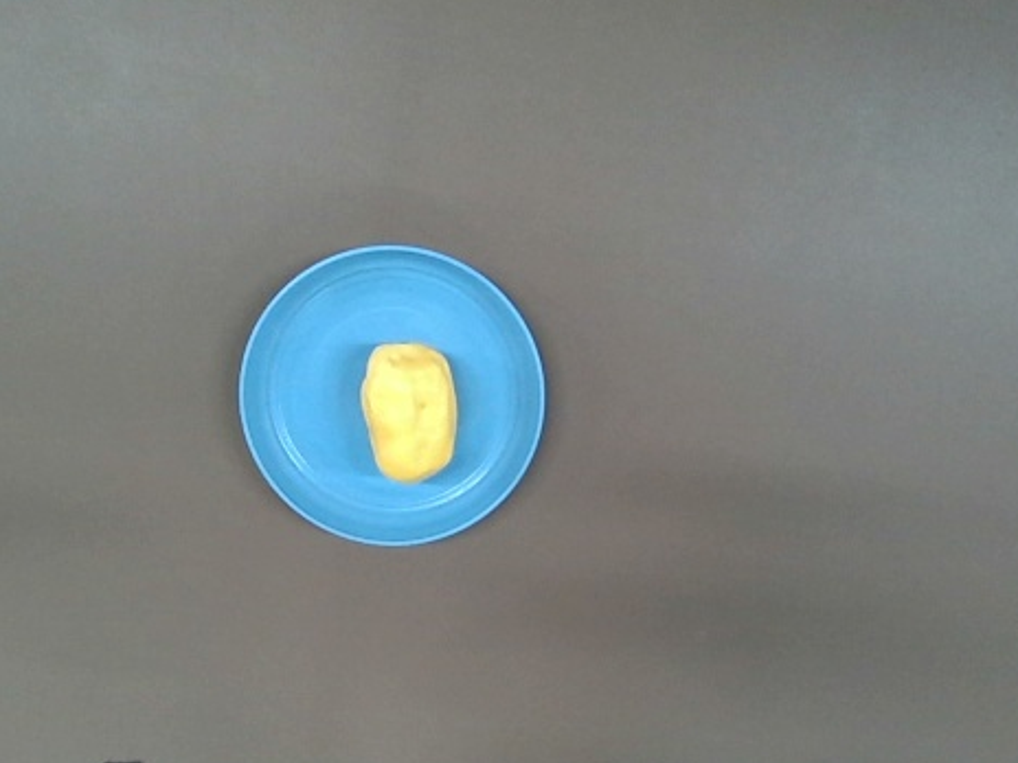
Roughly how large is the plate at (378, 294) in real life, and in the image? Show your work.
True span: about 20.1 cm
Edges: (240, 395), (545, 395)
Span in the image = 545 - 240 = 305 px
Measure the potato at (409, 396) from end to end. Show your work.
True span: about 8.8 cm
Edges: (409, 343), (409, 481)
Span in the image = 481 - 343 = 138 px
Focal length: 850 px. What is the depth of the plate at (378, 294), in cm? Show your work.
Depth = focal length * true span / span in the image = 850 * 20.1 / 305 = 56.0 cm
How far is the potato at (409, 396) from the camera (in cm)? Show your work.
Depth = focal length * true span / span in the image = 850 * 8.8 / 138 = 54.2 cm
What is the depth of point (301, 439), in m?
0.578
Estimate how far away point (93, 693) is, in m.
0.634
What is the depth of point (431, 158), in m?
0.537
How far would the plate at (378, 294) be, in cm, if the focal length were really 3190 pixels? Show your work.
Depth = focal length * true span / span in the image = 3190 * 20.1 / 305 = 210.2 cm
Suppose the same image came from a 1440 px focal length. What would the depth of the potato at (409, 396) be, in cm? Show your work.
Depth = focal length * true span / span in the image = 1440 * 8.8 / 138 = 91.8 cm
